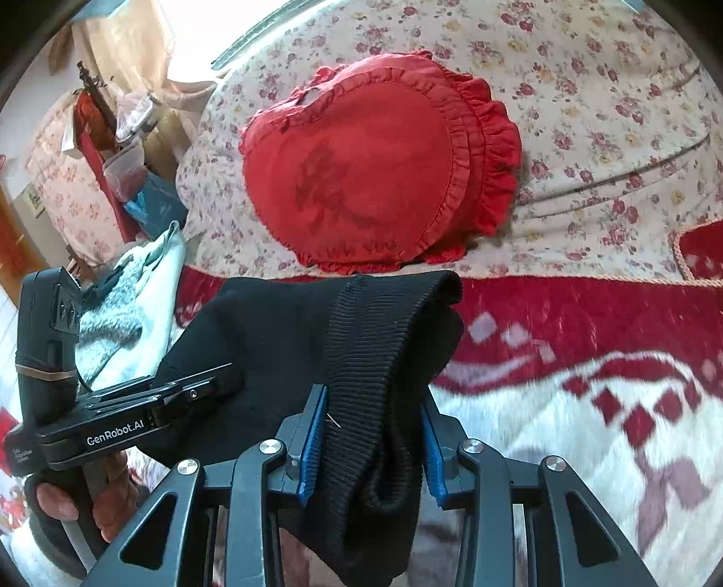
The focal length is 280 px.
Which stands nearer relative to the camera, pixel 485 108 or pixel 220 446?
pixel 220 446

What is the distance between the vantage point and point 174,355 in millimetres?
179

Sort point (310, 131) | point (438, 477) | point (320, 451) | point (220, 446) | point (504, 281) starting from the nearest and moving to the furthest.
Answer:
1. point (438, 477)
2. point (320, 451)
3. point (220, 446)
4. point (504, 281)
5. point (310, 131)

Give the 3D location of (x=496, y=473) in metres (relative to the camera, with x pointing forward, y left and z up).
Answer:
(0.058, -0.037, -0.047)

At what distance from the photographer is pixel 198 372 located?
0.556 feet

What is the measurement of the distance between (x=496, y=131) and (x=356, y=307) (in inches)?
11.41

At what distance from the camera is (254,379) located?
0.168 m

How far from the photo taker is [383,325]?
10.1 cm

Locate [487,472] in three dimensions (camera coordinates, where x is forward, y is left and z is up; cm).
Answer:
(5.9, -3.4, -4.7)

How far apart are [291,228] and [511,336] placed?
349 millimetres

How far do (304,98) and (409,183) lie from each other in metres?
0.190

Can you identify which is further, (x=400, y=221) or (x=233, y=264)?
(x=233, y=264)

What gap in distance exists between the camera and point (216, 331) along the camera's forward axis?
0.619 feet

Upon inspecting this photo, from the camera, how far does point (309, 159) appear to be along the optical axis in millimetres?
337

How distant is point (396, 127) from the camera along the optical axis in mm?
277

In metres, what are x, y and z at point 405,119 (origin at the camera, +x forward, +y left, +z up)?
(0.268, -0.048, 0.195)

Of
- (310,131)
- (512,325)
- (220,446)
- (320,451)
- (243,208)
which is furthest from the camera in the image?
(243,208)

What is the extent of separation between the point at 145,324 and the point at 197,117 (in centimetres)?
89.4

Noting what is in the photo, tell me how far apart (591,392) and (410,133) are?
297 mm

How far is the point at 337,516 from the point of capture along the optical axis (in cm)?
7.5

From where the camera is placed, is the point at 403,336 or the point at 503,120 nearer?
the point at 403,336

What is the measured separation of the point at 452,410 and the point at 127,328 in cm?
56.6

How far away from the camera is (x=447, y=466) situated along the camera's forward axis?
6.7 centimetres
